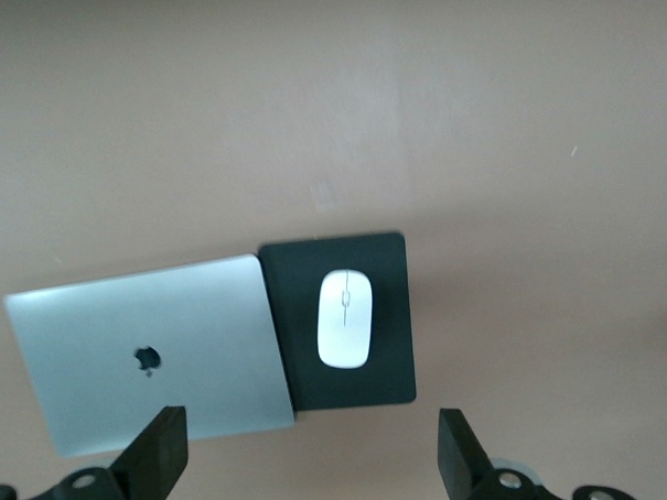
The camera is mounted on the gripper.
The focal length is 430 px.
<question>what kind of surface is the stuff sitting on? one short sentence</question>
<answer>It's all on a plain, smooth beige surface.</answer>
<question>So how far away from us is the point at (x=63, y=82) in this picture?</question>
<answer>45.2cm</answer>
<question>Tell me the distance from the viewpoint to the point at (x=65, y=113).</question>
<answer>45.8cm</answer>
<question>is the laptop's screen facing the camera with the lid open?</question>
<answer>No, the lid is closed.</answer>
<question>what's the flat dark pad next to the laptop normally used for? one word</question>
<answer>Mousing</answer>
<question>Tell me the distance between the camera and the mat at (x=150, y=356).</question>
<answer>49.3cm</answer>
